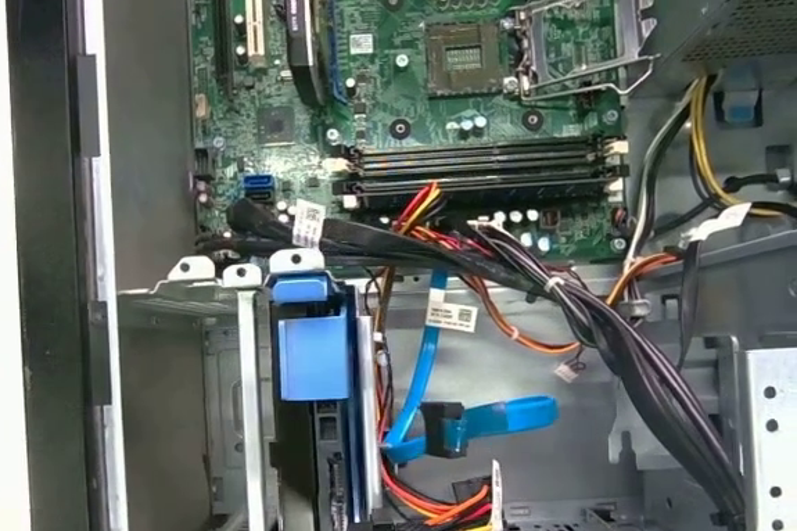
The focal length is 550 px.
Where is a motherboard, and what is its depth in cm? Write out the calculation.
Pixel: (336, 103)
Edges: (194, 130), (623, 130)
Size in pixels = 623 − 194 = 429 px
True size ≈ 24.4 cm
Distance from the camera = focal length × true size / size in pixels = 550 × 24.4 / 429 = 31.3 cm
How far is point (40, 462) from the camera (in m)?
0.161
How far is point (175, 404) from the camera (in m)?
0.275
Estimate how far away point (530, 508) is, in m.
0.324
